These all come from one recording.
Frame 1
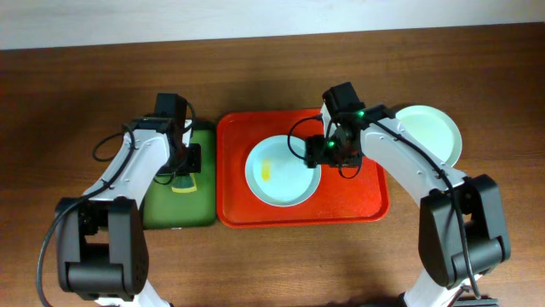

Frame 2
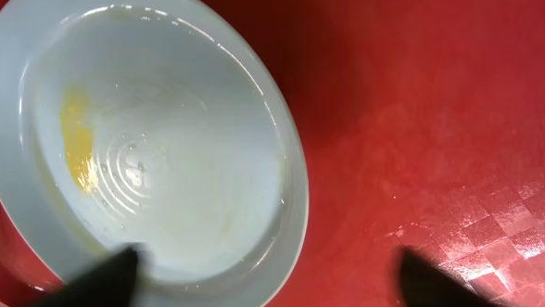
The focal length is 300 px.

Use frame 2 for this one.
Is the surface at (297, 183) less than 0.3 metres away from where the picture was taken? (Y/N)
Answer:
Y
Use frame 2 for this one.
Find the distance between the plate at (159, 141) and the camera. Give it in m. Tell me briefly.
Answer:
0.15 metres from the camera.
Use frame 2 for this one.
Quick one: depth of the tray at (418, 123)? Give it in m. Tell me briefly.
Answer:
About 0.12 metres from the camera.
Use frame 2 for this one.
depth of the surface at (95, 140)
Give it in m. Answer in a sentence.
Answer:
The surface at (95, 140) sits about 0.16 metres away.
